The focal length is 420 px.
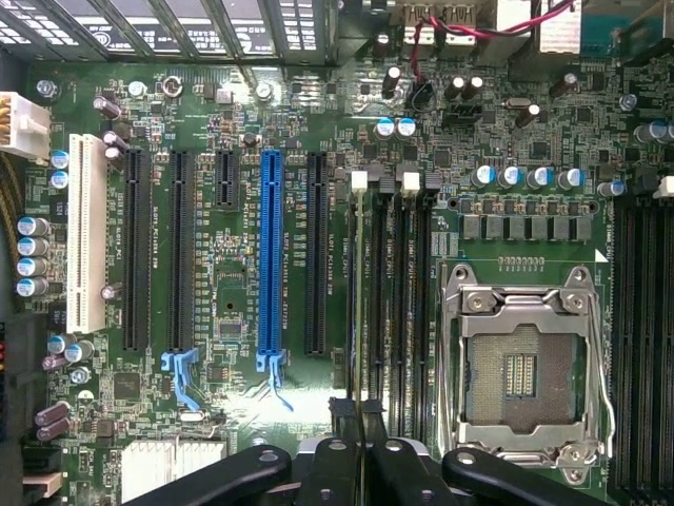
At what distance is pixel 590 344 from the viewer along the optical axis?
192 mm

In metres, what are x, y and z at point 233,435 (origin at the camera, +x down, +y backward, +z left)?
(0.083, -0.192, 0.048)

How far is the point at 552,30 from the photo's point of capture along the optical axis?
164 mm

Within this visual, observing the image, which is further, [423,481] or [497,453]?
[497,453]

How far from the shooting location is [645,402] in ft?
0.630

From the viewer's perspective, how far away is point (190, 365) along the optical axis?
0.626 ft

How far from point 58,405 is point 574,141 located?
26.8 cm

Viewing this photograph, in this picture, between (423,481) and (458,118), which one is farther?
(458,118)

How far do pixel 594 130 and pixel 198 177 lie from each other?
18.7cm

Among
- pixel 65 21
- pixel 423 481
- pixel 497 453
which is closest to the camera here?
pixel 423 481

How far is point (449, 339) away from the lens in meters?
0.191

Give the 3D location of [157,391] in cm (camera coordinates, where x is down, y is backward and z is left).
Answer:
(6.2, -19.1, 8.3)

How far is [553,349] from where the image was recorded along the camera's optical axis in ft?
0.627

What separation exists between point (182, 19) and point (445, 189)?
13.0 centimetres

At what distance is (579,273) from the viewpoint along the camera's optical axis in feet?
0.639

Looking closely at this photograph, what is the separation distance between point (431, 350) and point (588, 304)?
0.077 meters

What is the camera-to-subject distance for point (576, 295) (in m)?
0.189

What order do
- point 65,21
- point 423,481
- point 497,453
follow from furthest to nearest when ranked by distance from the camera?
point 497,453 > point 65,21 > point 423,481

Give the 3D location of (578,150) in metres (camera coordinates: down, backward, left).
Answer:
(-0.051, -0.194, -0.115)

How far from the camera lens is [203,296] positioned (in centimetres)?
19.2

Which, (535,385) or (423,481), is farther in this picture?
(535,385)

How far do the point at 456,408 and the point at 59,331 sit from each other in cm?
18.6

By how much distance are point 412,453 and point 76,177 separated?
17.2 cm
